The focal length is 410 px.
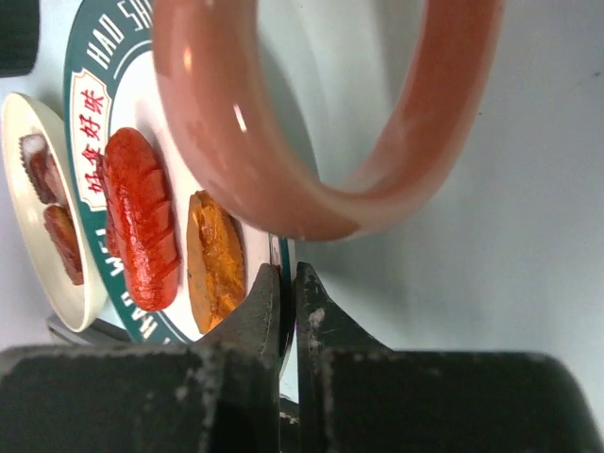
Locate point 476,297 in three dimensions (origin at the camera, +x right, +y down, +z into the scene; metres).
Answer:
(0.047, 0.019, 0.111)

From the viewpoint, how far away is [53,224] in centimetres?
31.3

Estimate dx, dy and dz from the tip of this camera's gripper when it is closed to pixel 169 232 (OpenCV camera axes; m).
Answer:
(-0.061, -0.015, 0.048)

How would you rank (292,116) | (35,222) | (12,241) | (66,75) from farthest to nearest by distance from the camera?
(12,241)
(35,222)
(66,75)
(292,116)

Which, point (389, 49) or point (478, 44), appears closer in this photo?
point (478, 44)

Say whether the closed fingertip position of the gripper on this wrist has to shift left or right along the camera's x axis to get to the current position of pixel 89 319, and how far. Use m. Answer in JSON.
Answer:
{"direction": "left", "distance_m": 0.158}

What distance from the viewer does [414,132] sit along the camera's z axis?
0.081 meters

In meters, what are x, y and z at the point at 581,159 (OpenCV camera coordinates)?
(0.059, -0.014, 0.086)

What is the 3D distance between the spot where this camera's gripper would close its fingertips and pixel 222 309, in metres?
0.037

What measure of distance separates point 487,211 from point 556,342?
0.035 meters

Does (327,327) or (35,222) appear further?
(35,222)

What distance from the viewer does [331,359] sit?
36mm

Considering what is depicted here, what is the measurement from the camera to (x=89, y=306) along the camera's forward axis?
0.954ft

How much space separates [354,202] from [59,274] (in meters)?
0.404

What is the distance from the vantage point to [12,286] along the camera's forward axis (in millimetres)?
550

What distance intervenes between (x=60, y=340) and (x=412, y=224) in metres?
0.581

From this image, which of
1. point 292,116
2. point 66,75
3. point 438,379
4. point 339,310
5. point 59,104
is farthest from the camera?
point 59,104

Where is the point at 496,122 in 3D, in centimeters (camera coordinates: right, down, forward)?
(4.6, -2.5, 9.6)

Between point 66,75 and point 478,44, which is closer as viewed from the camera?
point 478,44

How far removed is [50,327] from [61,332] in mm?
66

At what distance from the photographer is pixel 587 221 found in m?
0.088

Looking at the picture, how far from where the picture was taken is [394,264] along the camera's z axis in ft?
0.417

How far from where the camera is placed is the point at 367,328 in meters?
0.141

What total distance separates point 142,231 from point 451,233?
140mm

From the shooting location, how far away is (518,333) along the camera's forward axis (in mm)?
105

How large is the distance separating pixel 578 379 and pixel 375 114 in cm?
8.5

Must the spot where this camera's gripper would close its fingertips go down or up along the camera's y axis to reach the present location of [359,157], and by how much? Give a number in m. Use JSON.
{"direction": "up", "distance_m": 0.039}
